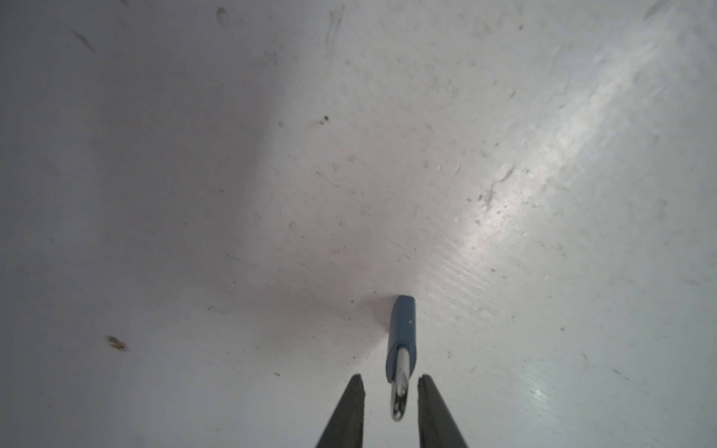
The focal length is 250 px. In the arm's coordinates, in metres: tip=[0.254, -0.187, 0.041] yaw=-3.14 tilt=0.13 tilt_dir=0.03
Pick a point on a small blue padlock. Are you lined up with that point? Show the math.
Small blue padlock: pixel (402, 329)
Spot straight below the gripper: (392, 329)
Offset right in the image ≈ 0.005 m
Offset up in the image ≈ 0.016 m
Image right, in the arm's axes = (cos(yaw), sin(yaw)) = (cos(-3.14), sin(-3.14)) = (-1.000, -0.002)
Image up, in the arm's axes = (-sin(yaw), cos(yaw)) = (0.002, -1.000)
Move = offset right · image right + offset up · image up = 0.005 · (-1.000, -0.002) + 0.016 · (0.002, -1.000) = (-0.005, -0.016) m
New position = tip + move = (0.254, -0.187) + (-0.005, -0.016) = (0.249, -0.203) m
Distance to move = √((-0.005)² + (-0.016)²) = 0.017 m
Lined up (within 0.02 m)? 0.017 < 0.02, so yes
